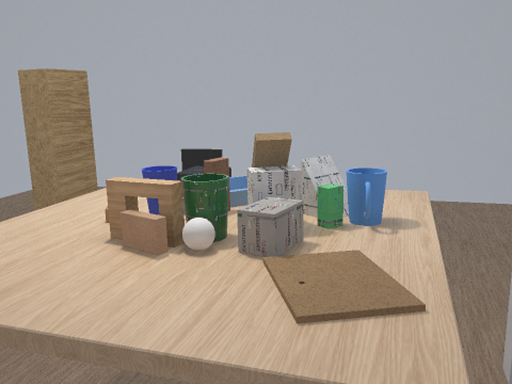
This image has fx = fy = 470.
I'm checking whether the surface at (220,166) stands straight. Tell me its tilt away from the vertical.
1°.
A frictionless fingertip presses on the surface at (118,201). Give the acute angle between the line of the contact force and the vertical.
90°.
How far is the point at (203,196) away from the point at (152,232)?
11 centimetres.
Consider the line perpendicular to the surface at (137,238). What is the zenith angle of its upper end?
90°.
